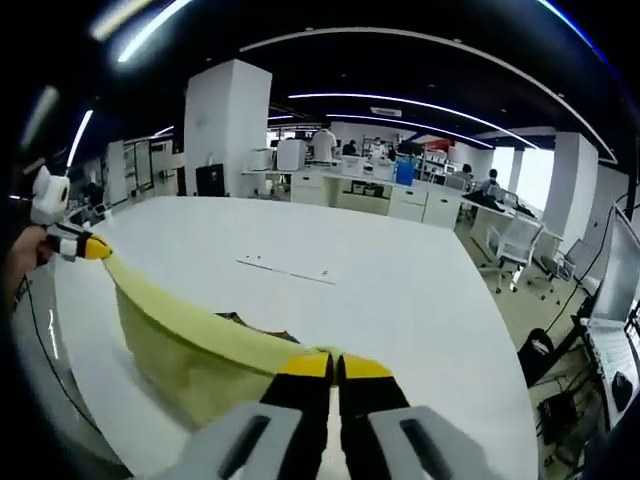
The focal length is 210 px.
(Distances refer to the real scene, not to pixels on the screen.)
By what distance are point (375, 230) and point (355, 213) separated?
0.22 meters

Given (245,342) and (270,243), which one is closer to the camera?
(245,342)

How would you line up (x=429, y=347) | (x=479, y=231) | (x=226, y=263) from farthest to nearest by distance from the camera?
(x=479, y=231) > (x=226, y=263) > (x=429, y=347)

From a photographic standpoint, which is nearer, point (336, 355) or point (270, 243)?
point (336, 355)

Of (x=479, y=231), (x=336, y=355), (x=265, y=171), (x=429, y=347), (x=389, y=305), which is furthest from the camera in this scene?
(x=479, y=231)

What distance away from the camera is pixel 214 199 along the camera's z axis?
1170 mm

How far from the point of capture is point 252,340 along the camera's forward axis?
0.13 meters

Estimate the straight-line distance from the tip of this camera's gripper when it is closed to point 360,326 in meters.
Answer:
0.27

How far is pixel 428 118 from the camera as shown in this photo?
4.97m

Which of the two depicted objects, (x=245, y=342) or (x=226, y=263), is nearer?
(x=245, y=342)

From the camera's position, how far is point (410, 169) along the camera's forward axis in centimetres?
209.7

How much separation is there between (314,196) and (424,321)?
212.6cm

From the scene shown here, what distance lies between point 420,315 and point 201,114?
3.32 metres

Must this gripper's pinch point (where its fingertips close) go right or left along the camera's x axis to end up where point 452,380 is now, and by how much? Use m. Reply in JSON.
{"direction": "right", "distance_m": 0.194}

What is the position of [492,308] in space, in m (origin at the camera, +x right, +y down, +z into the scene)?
(0.429, 0.140, 0.426)

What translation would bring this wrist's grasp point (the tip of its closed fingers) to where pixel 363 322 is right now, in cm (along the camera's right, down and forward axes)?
(5.3, 7.5, 26.6)

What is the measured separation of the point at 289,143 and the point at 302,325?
2305mm

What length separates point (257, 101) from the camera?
7.873 feet

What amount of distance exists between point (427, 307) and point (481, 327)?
0.15 m

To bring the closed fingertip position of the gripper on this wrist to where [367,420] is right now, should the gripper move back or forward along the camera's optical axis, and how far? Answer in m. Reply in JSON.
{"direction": "back", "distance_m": 0.073}

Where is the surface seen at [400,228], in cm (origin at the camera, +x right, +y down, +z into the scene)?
(30.3, -11.9, 87.4)

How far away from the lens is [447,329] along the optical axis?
37.5 centimetres

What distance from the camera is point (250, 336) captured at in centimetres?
13.2

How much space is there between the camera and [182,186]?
8.697ft

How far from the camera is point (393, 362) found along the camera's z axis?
1.016ft

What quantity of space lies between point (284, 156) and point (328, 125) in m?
4.98

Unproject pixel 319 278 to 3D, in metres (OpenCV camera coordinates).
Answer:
(-0.027, 0.056, 0.514)
